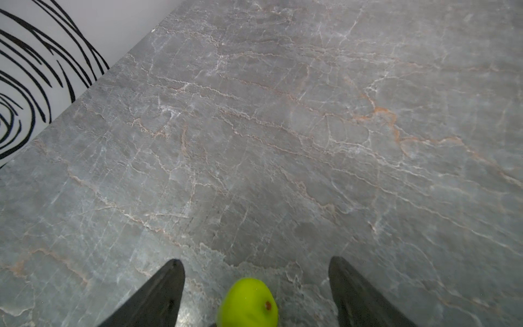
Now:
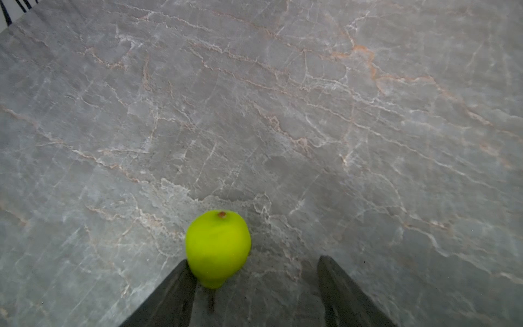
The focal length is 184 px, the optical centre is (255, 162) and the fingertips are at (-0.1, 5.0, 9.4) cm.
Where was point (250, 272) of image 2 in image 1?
out of view
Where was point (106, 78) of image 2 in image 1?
[150, 146]
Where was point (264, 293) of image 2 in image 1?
out of view
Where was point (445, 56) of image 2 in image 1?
[472, 115]
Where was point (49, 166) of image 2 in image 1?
[106, 229]
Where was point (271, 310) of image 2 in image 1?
out of view
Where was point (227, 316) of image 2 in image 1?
out of view
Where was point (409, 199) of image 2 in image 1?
[446, 273]
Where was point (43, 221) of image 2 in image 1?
[101, 281]
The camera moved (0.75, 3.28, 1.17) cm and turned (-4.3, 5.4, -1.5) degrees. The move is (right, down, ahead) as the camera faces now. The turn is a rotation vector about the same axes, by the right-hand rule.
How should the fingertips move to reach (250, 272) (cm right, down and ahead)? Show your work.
In image 1: out of view, so can't triangulate
Estimated depth: about 9.9 cm
Right of the camera: about -0.3 cm
Down from the camera: about 5.6 cm
From the fingertips = (right, down, depth) - fingertips = (-0.3, 5.6, 9.9) - (-0.1, 5.0, 9.4) = (-0.2, 0.6, 0.5) cm
Between the fingers? yes
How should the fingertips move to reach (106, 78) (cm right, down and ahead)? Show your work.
In image 1: (150, 146)
Lens distortion: small
Without the rotation = (150, 146) rotated by (4.3, -5.4, 1.5) degrees = (125, 127)
Shift in y = 127 - 78 = 49 px
Pixels from centre = 127 - 162 = -35 px
Depth = (focal length * move down - pixels from centre * move ahead) / shift = (184 * 3.28 - (-35) * 1.17) / 49 = (603.52 - (-40.95)) / 49 = 644.47 / 49 = 13.2 cm
Right of the camera: about -10.8 cm
Down from the camera: about -5.6 cm
From the fingertips = (right, down, depth) - fingertips = (-10.8, -5.6, 13.2) - (-0.1, 5.0, 9.4) = (-10.7, -10.6, 3.8) cm
Between the fingers? no
